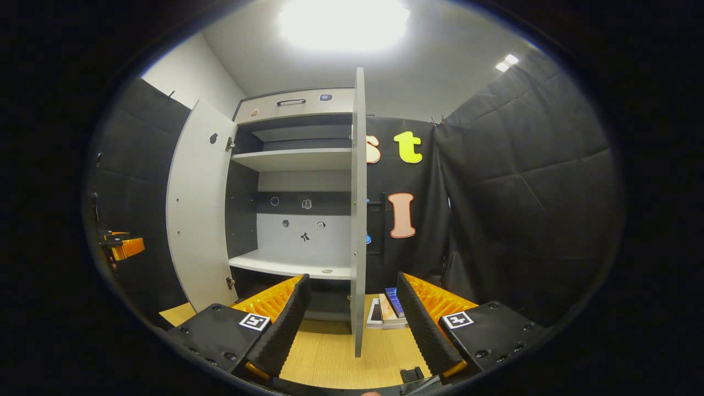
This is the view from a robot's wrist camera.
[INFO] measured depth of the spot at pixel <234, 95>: 17.2 inches.
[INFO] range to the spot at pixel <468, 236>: 15.6 inches.
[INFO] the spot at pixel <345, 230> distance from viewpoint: 13.4 inches.
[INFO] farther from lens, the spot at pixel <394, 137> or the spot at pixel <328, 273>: The spot at pixel <394, 137>.
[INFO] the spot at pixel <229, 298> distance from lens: 8.3 inches.
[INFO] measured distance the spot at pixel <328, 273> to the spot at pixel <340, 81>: 29.0 inches.
